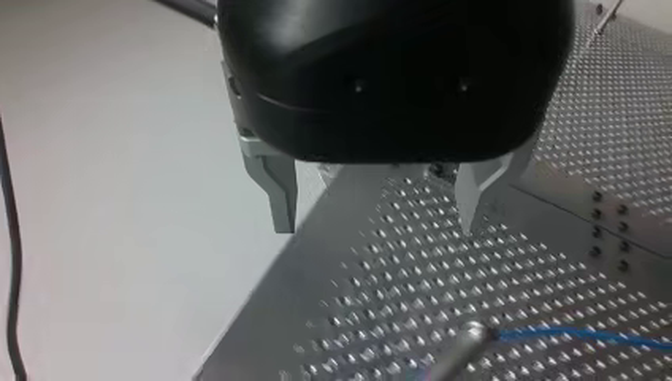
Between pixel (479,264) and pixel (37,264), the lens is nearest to pixel (37,264).
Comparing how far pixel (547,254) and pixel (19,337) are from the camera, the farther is pixel (547,254).
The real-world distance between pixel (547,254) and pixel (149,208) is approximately 35 cm.
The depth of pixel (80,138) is 40 cm.
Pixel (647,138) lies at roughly 65 cm from the camera.
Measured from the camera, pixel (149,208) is 37 cm away.
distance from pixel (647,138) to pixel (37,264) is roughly 71 cm
